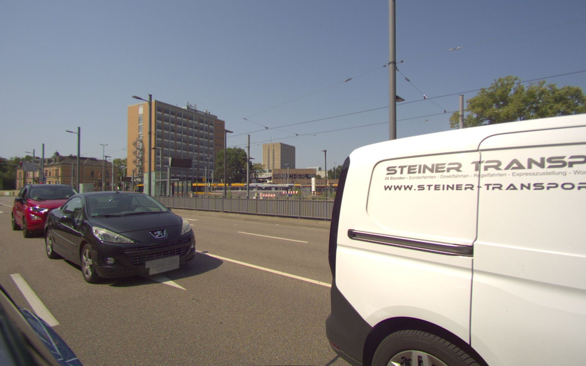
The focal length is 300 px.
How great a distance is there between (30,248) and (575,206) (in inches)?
393

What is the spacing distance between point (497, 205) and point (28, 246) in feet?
33.8

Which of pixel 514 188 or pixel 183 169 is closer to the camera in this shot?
pixel 514 188

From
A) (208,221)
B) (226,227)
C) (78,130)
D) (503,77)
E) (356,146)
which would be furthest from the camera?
(78,130)

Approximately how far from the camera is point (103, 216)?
6.15 meters

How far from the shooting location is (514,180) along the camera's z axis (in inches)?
58.1

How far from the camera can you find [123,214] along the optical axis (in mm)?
5195

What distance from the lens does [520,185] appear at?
145cm

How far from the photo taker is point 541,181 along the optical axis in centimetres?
139

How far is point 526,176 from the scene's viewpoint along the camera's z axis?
145cm

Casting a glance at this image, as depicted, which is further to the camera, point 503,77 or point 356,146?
point 356,146

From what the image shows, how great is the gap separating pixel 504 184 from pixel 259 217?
45.5ft

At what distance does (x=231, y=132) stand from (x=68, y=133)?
30458mm

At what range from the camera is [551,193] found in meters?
1.38

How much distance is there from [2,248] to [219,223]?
792 cm

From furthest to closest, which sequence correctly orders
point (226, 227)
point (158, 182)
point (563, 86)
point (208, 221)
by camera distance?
point (158, 182)
point (208, 221)
point (226, 227)
point (563, 86)

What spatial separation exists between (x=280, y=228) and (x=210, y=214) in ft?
23.1

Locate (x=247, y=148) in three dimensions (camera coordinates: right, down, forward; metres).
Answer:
(-4.24, -3.40, 31.96)

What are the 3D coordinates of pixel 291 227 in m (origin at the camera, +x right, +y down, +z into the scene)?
(0.11, 1.87, 12.79)

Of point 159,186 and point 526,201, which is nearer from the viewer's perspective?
point 526,201

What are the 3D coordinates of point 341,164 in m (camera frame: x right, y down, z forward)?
(0.38, -0.12, 2.18)

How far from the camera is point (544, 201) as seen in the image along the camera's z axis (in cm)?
139

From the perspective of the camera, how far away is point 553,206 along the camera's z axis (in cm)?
135
